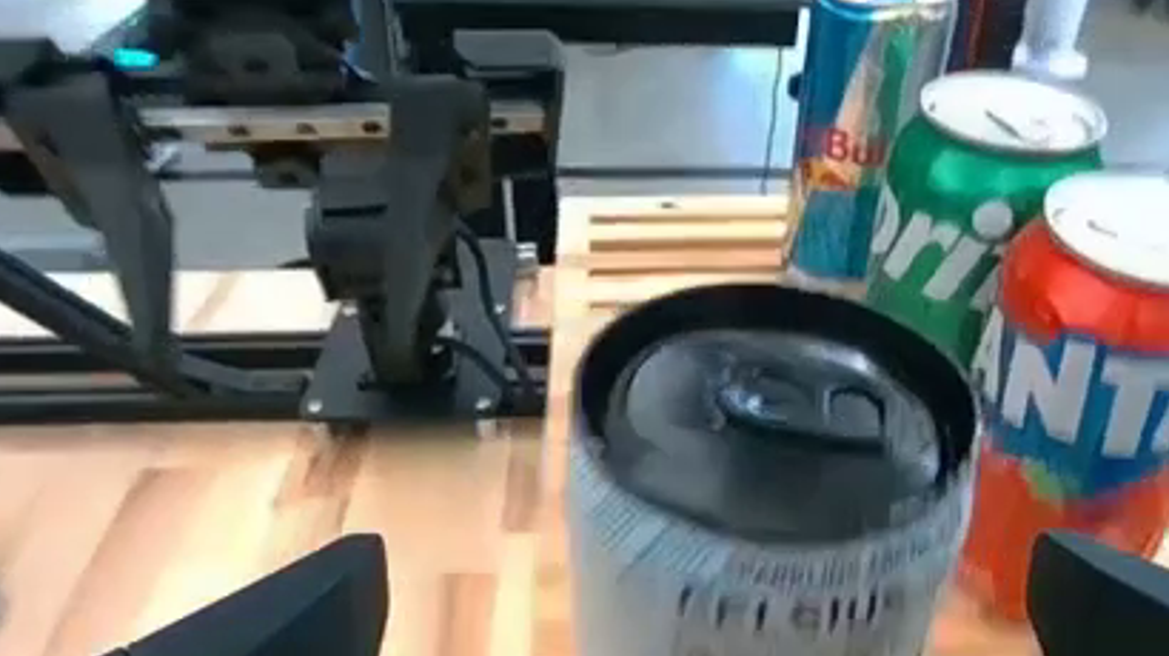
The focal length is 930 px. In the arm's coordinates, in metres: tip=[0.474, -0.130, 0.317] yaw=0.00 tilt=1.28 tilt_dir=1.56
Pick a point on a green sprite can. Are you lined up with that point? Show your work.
Green sprite can: at (1002, 132)
Going straight down, the gripper lands at: (718, 565)
Gap right in the picture ≈ 0.098 m
Gap up in the picture ≈ 0.184 m
Picture right, in the arm's axes = (cos(yaw), sin(yaw)) = (cos(0.00), sin(0.00)) = (1.000, 0.000)
Picture up, in the arm's axes = (-sin(yaw), cos(yaw)) = (0.000, 1.000)
Move = gap right · picture right + gap up · picture up = 0.098 · (1.000, 0.000) + 0.184 · (0.000, 1.000) = (0.098, 0.184) m
Target = tip + move = (0.474, -0.130) + (0.098, 0.184) = (0.572, 0.054) m
Length of the move = √(0.098² + 0.184²) = 0.208 m
Lined up (within 0.02 m)? 0.208 ≥ 0.02, so no
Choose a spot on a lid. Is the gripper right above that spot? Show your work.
Lid: at (1167, 232)
Going straight down, the gripper lands at: (718, 565)
Gap right in the picture ≈ 0.120 m
Gap up in the picture ≈ 0.126 m
Picture right, in the arm's axes = (cos(yaw), sin(yaw)) = (cos(0.00), sin(0.00)) = (1.000, 0.000)
Picture up, in the arm's axes = (-sin(yaw), cos(yaw)) = (0.000, 1.000)
Move = gap right · picture right + gap up · picture up = 0.120 · (1.000, 0.000) + 0.126 · (0.000, 1.000) = (0.120, 0.126) m
Target = tip + move = (0.474, -0.130) + (0.120, 0.126) = (0.594, -0.004) m
Length of the move = √(0.120² + 0.126²) = 0.174 m
Lined up (within 0.02 m)? 0.174 ≥ 0.02, so no
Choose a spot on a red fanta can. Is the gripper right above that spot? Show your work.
Red fanta can: at (1136, 315)
Going straight down, the gripper lands at: (718, 565)
Gap right in the picture ≈ 0.106 m
Gap up in the picture ≈ 0.104 m
Picture right, in the arm's axes = (cos(yaw), sin(yaw)) = (cos(0.00), sin(0.00)) = (1.000, 0.000)
Picture up, in the arm's axes = (-sin(yaw), cos(yaw)) = (0.000, 1.000)
Move = gap right · picture right + gap up · picture up = 0.106 · (1.000, 0.000) + 0.104 · (0.000, 1.000) = (0.106, 0.104) m
Target = tip + move = (0.474, -0.130) + (0.106, 0.104) = (0.580, -0.026) m
Length of the move = √(0.106² + 0.104²) = 0.148 m
Lined up (within 0.02 m)? 0.148 ≥ 0.02, so no
